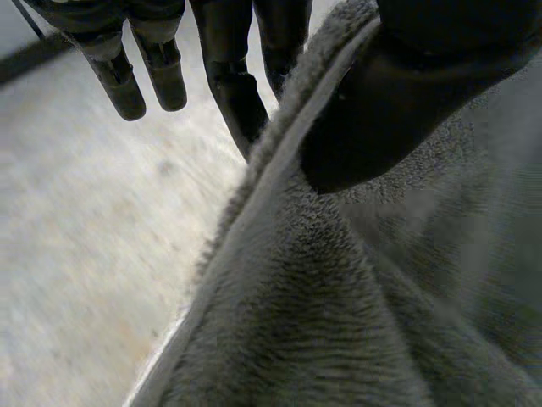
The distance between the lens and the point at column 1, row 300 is 29.1 inches.
